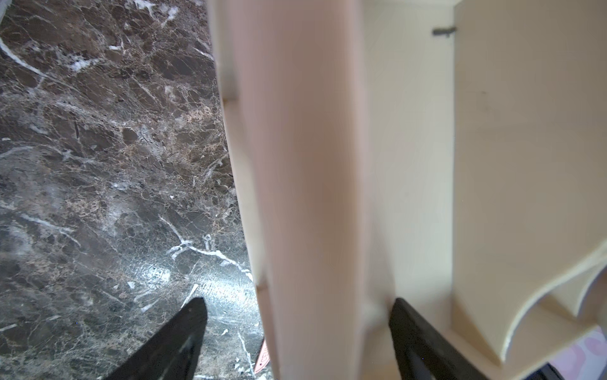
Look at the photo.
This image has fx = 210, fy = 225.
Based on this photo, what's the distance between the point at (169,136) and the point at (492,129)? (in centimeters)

Around 29.5 cm.

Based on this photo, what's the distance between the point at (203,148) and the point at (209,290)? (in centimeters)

Around 18.4 cm.

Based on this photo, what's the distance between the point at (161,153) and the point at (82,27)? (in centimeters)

Around 13.8 cm.

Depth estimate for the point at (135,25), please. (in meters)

Around 0.236 m.

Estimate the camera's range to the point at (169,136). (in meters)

Around 0.261 m.

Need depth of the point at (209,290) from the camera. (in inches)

Around 11.9 in.

